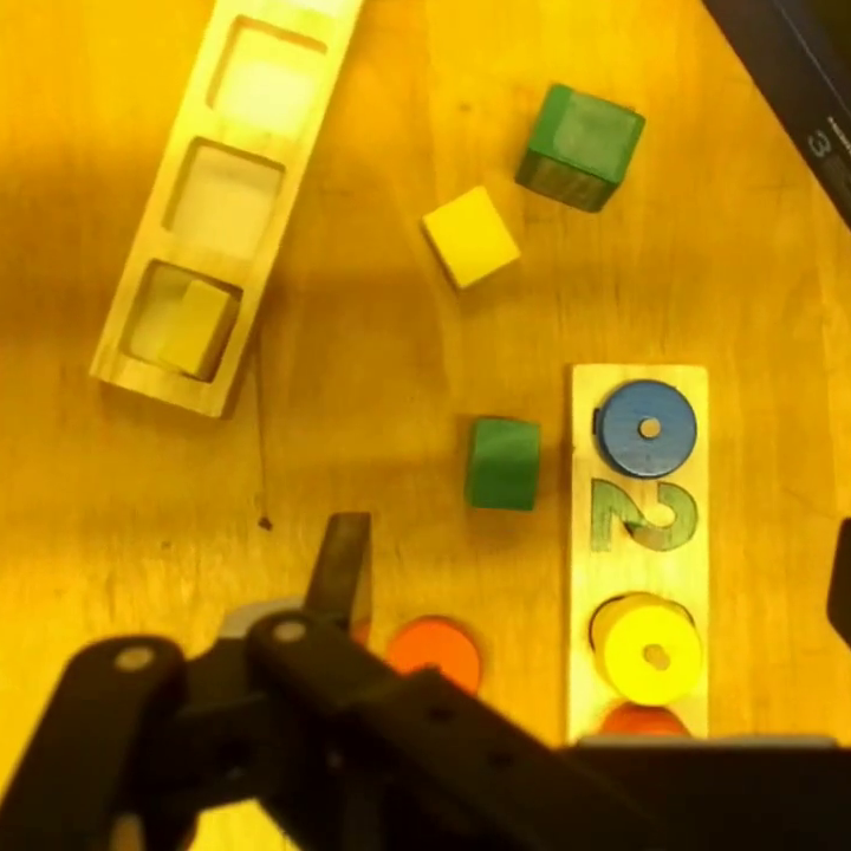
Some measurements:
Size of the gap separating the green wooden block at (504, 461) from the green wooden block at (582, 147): 0.08 meters
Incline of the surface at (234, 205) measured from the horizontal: 1 degree
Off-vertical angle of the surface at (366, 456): 90 degrees
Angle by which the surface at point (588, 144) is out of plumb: 86 degrees
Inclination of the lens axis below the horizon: 90 degrees
